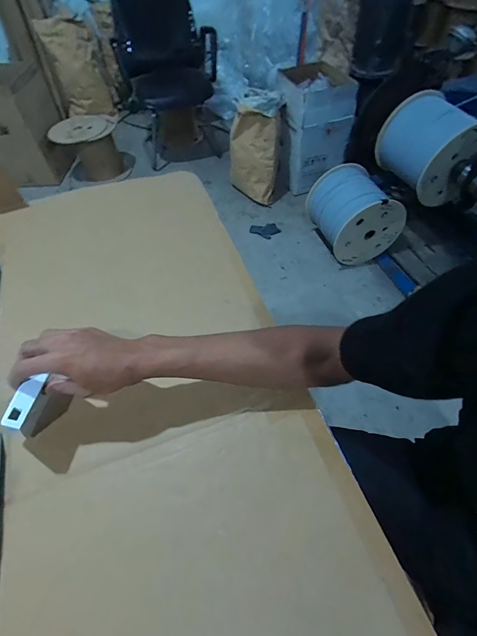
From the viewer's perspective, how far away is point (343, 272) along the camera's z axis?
1.504m

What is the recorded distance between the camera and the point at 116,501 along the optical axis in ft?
1.251

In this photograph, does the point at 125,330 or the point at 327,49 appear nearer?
the point at 125,330

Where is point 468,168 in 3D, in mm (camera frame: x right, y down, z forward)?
(851, -555, 1184)

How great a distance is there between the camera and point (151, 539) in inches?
14.27

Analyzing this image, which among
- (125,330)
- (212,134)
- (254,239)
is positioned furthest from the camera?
(212,134)

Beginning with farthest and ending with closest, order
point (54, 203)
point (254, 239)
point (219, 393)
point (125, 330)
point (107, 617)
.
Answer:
point (254, 239)
point (125, 330)
point (54, 203)
point (219, 393)
point (107, 617)

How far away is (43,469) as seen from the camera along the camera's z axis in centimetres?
40.2

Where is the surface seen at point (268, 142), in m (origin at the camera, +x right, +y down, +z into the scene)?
(0.152, -0.876, 1.597)

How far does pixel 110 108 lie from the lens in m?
2.242

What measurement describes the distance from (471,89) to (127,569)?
70.41 inches

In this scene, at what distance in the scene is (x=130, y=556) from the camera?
1.166 ft

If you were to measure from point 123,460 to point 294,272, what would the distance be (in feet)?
4.110

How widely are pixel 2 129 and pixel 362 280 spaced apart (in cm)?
199.5

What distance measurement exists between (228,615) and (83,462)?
234 mm

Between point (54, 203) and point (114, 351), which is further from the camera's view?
point (54, 203)

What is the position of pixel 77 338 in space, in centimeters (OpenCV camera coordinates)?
(-18.3, 2.4, 36.2)

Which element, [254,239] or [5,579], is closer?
[5,579]

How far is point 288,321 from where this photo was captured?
4.498 feet

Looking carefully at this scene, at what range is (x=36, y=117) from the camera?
1816 mm

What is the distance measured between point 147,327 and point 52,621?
1.941 feet

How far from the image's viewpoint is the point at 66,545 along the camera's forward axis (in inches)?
14.13

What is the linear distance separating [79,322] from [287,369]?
609 millimetres
